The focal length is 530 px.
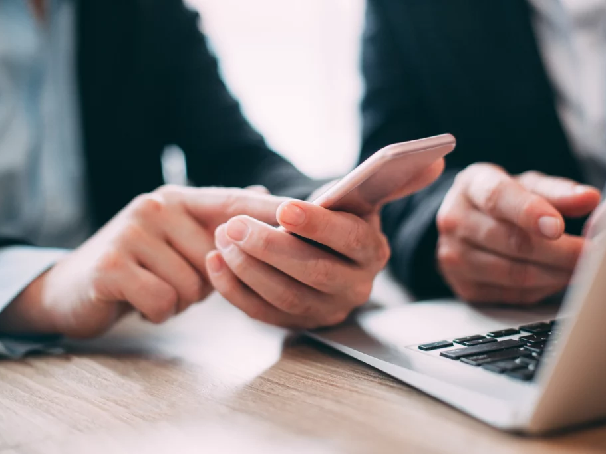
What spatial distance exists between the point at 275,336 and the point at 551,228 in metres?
0.25

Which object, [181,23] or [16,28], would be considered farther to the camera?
[181,23]

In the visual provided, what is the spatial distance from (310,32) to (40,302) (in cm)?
208

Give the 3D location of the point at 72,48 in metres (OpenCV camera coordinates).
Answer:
(-0.37, -0.29, 0.86)

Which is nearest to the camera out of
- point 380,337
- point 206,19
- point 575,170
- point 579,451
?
point 579,451

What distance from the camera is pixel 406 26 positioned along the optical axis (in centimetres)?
90

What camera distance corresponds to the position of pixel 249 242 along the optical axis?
379 millimetres

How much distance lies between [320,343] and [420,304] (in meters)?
0.13

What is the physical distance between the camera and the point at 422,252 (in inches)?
23.9

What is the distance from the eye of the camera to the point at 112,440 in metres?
0.26

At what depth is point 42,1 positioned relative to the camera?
86 cm

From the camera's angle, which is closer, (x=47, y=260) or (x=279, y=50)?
(x=47, y=260)

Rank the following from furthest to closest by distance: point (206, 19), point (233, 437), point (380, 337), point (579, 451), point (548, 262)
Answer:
point (206, 19), point (548, 262), point (380, 337), point (233, 437), point (579, 451)

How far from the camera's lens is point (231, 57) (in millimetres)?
2202

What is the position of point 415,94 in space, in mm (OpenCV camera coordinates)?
(200, -237, 934)

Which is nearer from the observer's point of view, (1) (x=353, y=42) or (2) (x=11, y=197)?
(2) (x=11, y=197)

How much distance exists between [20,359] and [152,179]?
0.53 metres

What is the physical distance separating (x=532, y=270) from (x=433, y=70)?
0.50 m

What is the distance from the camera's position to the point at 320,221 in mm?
359

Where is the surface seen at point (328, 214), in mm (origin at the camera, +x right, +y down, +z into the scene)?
(18, -9, 364)

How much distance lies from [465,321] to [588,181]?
1.78 feet

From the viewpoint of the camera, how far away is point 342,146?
239cm

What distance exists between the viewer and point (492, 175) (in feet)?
1.64
